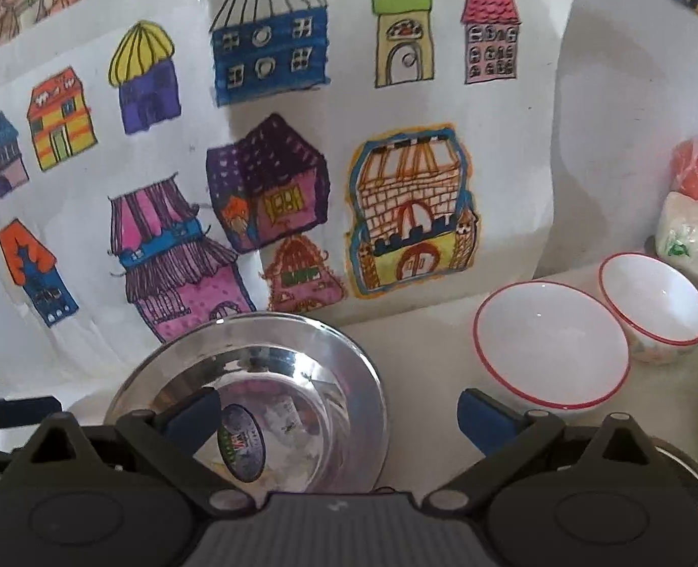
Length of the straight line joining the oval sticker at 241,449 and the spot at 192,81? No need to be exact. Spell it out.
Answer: nineteen centimetres
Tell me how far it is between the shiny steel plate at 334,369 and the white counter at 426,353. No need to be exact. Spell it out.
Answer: six centimetres
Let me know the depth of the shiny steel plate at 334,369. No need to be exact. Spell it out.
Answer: twenty centimetres
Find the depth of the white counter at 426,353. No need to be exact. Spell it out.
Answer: twenty-two centimetres
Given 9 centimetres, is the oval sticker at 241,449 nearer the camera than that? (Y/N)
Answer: N
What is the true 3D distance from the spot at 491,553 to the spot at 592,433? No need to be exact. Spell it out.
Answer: five centimetres
